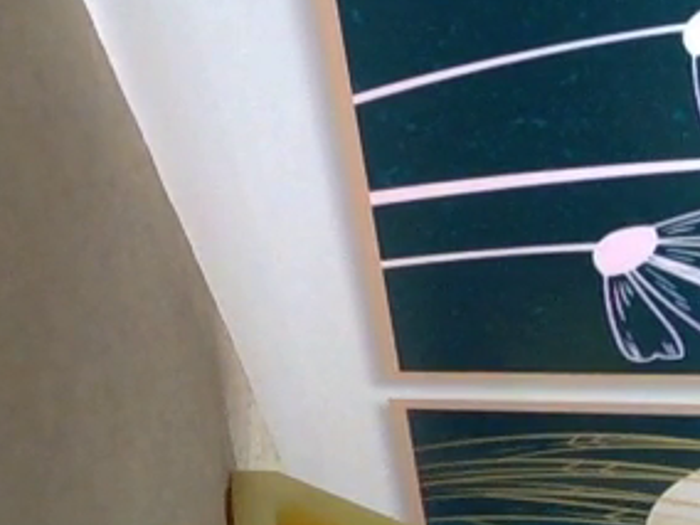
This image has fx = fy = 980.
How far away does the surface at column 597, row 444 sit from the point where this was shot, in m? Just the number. 0.719
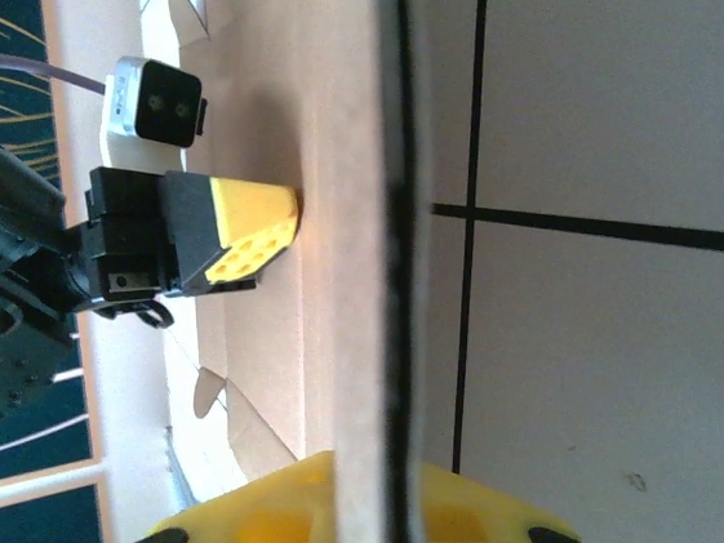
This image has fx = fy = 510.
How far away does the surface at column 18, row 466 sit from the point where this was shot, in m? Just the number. 0.694
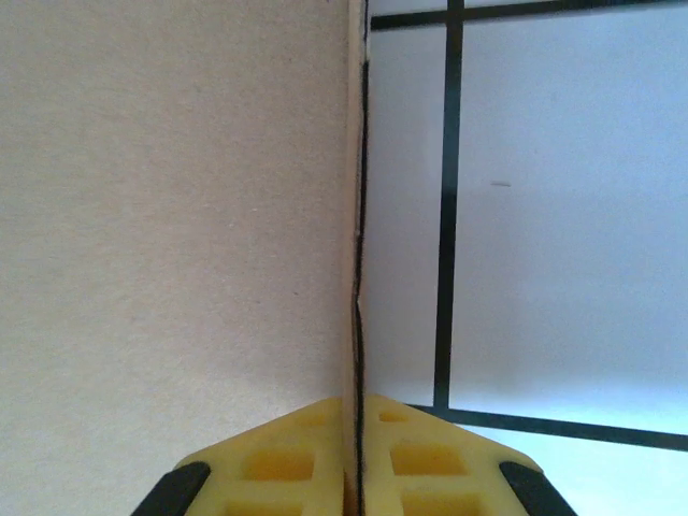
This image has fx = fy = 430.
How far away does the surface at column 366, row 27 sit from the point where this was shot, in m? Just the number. 0.109
